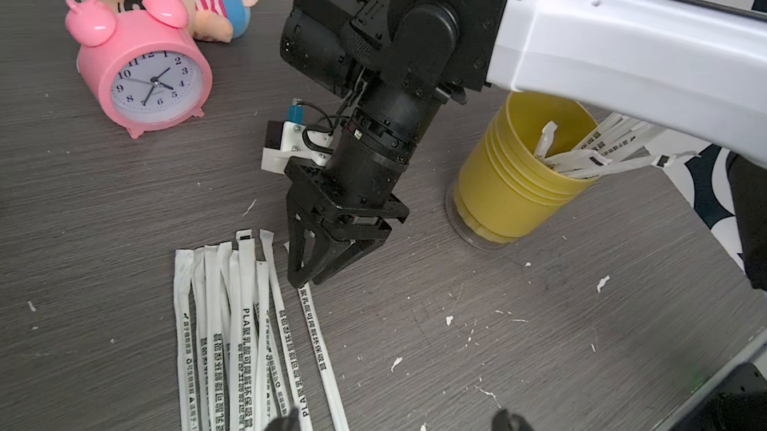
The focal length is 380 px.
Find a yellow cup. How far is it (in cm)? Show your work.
Pixel: (507, 193)
Edge pixels: (478, 143), (568, 201)
Apparent size = sqrt((568 - 478)**2 + (201 - 143)**2) = 107 px
True size ~ 10.3 cm
Depth = focal length * true size / apparent size = 380 * 10.3 / 107 = 36.6 cm
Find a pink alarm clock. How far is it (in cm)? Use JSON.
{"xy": [141, 64], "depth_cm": 35.1}
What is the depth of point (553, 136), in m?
0.391
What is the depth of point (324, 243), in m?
0.298
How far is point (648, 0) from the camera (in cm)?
19.6
